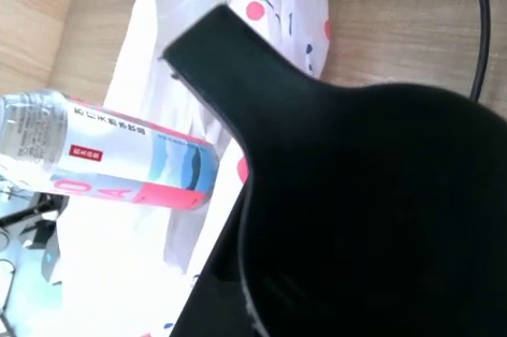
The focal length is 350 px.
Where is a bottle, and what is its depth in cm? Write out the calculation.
Location: (69, 148)
Edge pixels: (77, 194), (89, 105)
Size in pixels = √((89 − 77)² + (194 − 105)²) = 90 px
Real size ≈ 5.0 cm
Depth = focal length × real size / size in pixels = 350 × 5.0 / 90 = 19.4 cm
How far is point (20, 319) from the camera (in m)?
2.148
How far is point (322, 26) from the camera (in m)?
0.243
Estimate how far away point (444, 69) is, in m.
0.223
